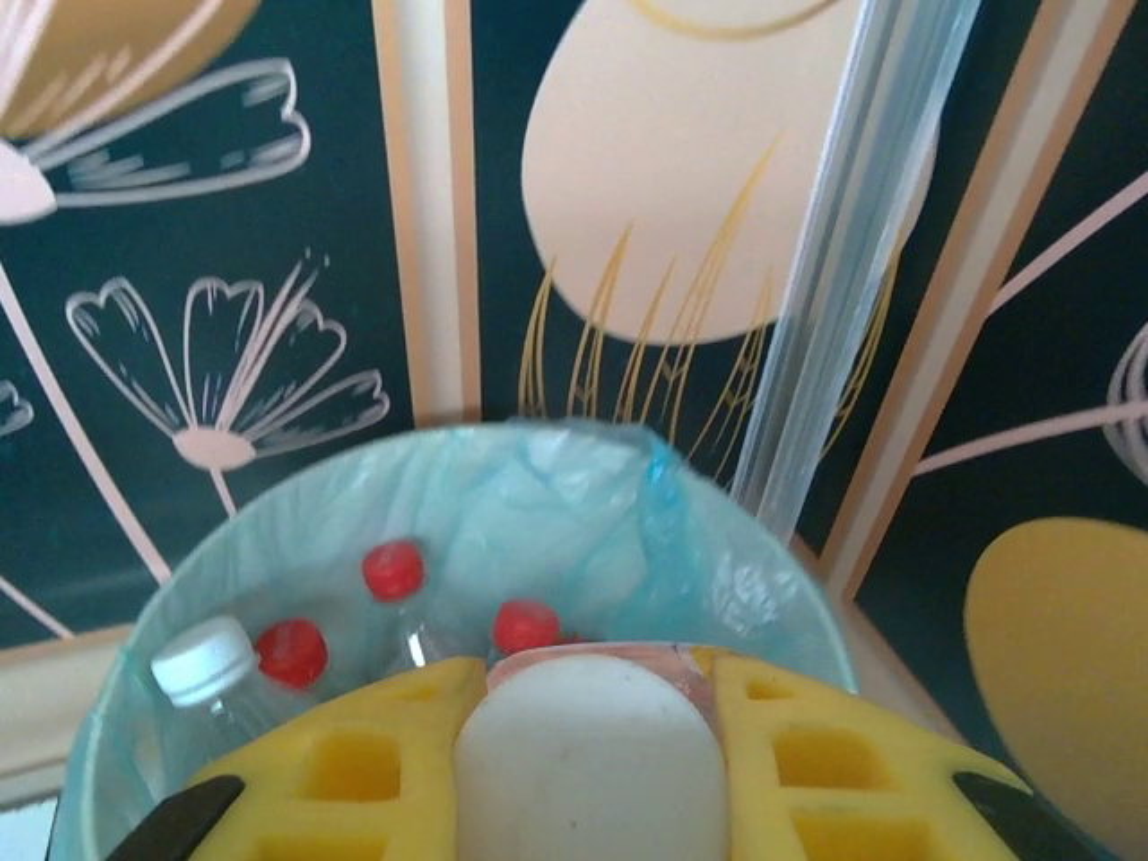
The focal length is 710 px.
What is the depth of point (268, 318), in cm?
37.1
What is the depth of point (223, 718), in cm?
25.9
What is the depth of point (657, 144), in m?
0.382
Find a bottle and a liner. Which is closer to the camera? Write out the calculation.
Bottle: pixel (594, 772), depth ~ 6.9 cm
Liner: pixel (556, 512), depth ~ 36.3 cm
Compare the depths: 6.9 < 36.3
Closer: bottle
